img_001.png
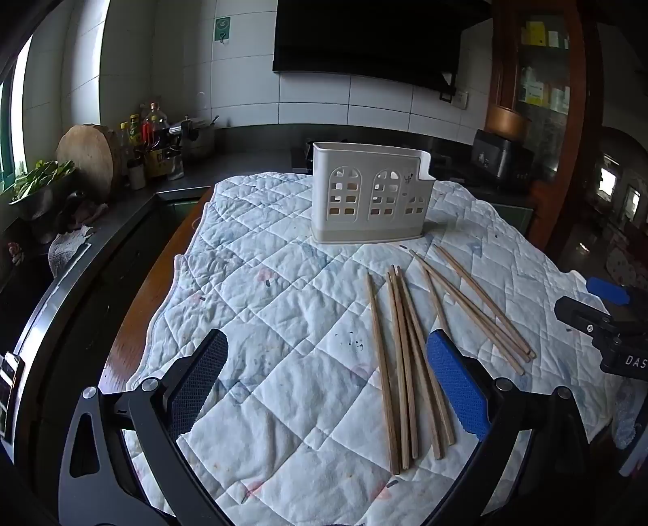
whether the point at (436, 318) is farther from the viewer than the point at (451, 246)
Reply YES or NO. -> NO.
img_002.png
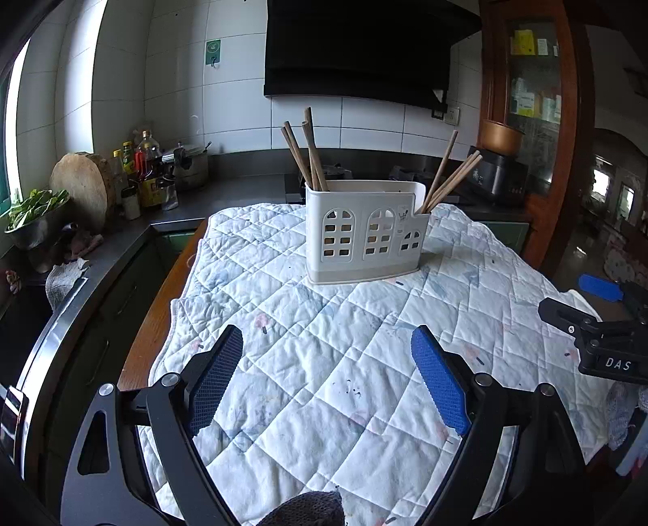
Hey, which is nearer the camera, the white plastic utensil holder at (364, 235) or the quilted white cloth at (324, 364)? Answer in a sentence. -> The white plastic utensil holder at (364, 235) and the quilted white cloth at (324, 364) differ in depth, and the closer of them is the quilted white cloth.
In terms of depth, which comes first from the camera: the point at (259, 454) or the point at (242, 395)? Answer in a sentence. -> Between the point at (259, 454) and the point at (242, 395), the one closer to the camera is the point at (259, 454).
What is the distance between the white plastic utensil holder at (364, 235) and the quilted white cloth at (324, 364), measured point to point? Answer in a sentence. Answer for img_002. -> The vector from the white plastic utensil holder at (364, 235) to the quilted white cloth at (324, 364) has a length of 183 millimeters.
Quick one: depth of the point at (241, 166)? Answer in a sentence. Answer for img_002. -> The estimated depth of the point at (241, 166) from the camera is 1054 millimeters.
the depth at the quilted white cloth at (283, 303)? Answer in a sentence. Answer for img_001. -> From where the picture was taken, the quilted white cloth at (283, 303) is about 277 millimeters away.
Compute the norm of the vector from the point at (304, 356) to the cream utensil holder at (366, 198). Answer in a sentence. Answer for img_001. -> The distance of the point at (304, 356) from the cream utensil holder at (366, 198) is about 230 millimeters.
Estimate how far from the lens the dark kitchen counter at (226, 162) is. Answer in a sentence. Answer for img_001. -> Measured from the camera, the dark kitchen counter at (226, 162) is 861 millimeters away.
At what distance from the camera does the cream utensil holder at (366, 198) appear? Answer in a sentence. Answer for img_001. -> The range from the camera to the cream utensil holder at (366, 198) is 345 millimeters.
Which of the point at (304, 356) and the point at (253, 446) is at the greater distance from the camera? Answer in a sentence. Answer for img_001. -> Between the point at (253, 446) and the point at (304, 356), the one that lies farther from the camera is the point at (304, 356).
